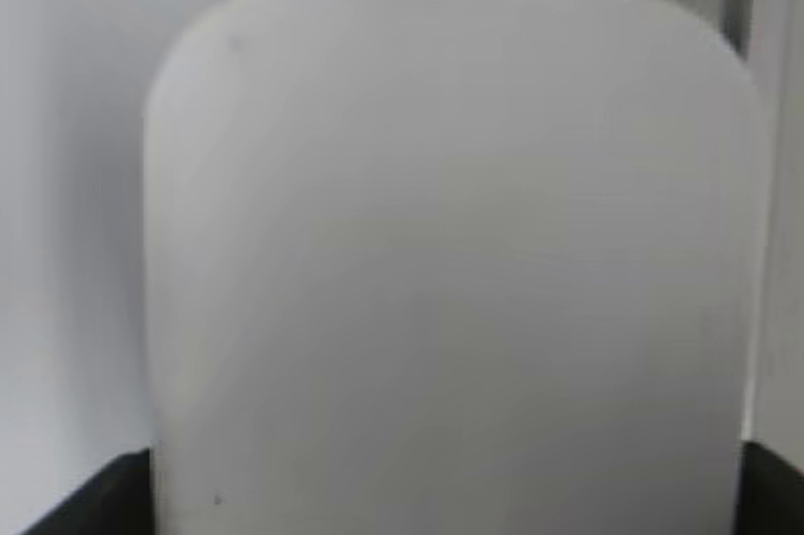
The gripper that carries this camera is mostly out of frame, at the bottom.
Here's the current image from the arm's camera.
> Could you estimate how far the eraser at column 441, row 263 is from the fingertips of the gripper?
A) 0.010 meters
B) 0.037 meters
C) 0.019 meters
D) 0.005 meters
B
